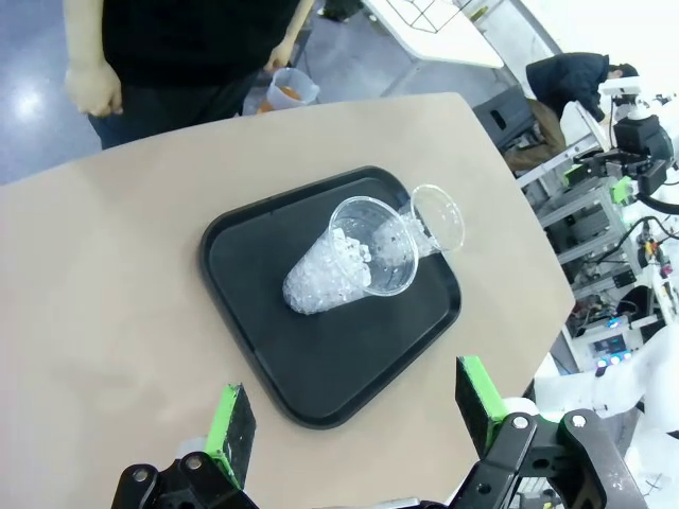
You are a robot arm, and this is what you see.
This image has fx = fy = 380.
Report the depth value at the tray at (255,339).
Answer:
~400 millimeters.
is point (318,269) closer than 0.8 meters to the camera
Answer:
Yes.
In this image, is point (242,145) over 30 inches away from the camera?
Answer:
No.
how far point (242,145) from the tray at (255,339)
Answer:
~247 millimeters.
